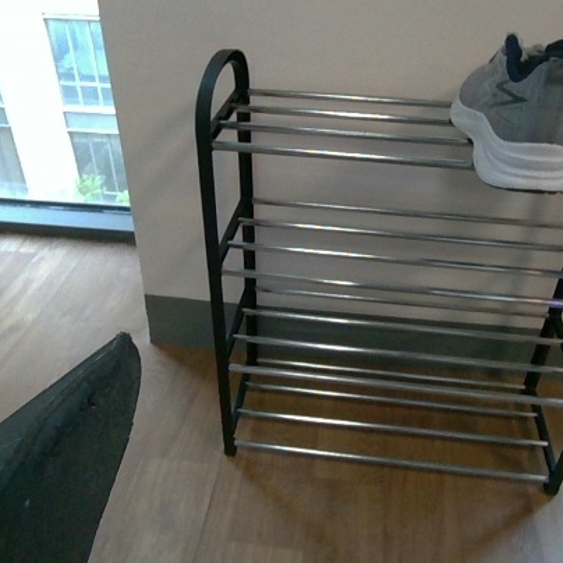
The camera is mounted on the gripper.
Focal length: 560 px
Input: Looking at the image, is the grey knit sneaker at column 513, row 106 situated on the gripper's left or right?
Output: Right.
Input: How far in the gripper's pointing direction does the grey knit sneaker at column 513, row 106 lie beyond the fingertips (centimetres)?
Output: 37.2 cm.
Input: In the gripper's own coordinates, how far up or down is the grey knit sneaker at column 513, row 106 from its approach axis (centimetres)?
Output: 6.6 cm down.
